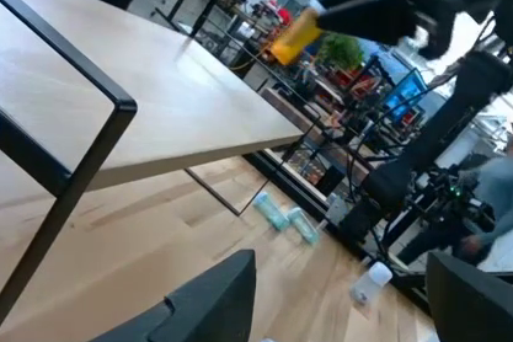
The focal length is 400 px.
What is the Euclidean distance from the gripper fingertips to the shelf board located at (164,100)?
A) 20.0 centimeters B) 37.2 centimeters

A

